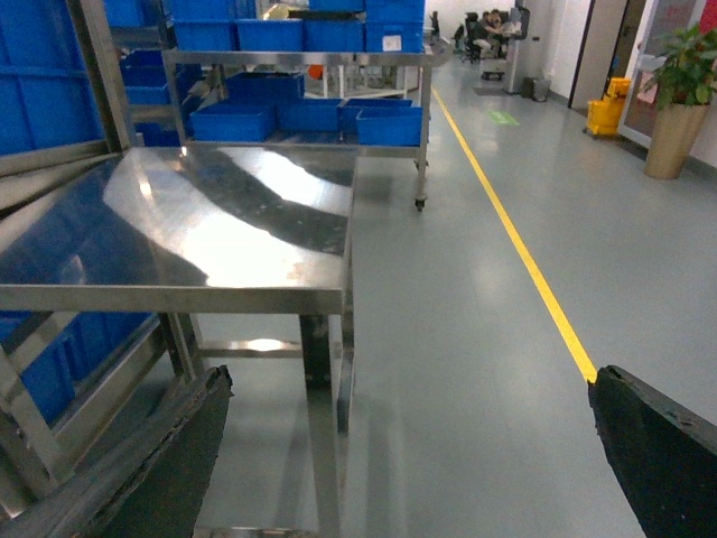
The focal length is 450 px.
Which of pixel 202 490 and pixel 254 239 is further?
pixel 254 239

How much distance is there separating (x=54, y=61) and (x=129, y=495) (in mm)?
1157

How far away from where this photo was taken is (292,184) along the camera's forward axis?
862 mm

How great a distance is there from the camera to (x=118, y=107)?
3.344 ft

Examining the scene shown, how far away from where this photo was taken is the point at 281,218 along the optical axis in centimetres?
72.5

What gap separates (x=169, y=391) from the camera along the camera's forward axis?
4.536 ft

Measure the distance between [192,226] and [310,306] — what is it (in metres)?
0.274

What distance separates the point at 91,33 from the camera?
932 mm

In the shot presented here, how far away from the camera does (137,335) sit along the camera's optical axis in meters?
1.280

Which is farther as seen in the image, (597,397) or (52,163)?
(52,163)

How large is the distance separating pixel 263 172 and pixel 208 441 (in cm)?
90.0

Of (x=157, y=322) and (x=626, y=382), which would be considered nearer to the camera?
(x=626, y=382)

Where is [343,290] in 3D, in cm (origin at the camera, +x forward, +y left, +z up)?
(55.5, 2.9, -1.5)

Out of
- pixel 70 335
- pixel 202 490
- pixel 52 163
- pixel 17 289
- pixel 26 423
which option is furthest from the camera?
pixel 70 335

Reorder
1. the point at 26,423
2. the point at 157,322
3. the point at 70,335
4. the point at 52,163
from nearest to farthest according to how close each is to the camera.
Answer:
the point at 26,423 < the point at 52,163 < the point at 70,335 < the point at 157,322

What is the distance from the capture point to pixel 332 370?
24.53 inches

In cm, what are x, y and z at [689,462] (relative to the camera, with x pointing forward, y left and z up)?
(7.4, -5.3, -3.0)

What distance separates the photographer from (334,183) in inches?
34.25

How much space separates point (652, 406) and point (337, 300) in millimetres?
468

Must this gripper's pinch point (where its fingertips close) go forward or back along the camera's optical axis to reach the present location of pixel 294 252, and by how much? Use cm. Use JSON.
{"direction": "forward", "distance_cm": 51.5}

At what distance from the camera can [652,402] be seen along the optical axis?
0.283ft

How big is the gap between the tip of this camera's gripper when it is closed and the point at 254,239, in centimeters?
58.7

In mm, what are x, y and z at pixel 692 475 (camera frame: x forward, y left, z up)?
(74, -54, -32)

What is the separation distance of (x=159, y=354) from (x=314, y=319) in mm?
959

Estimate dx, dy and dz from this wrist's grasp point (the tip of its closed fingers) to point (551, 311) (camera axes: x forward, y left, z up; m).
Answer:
(1.773, -0.759, -0.111)

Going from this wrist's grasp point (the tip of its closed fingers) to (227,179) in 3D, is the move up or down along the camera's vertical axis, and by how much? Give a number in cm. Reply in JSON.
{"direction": "up", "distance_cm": 21.9}
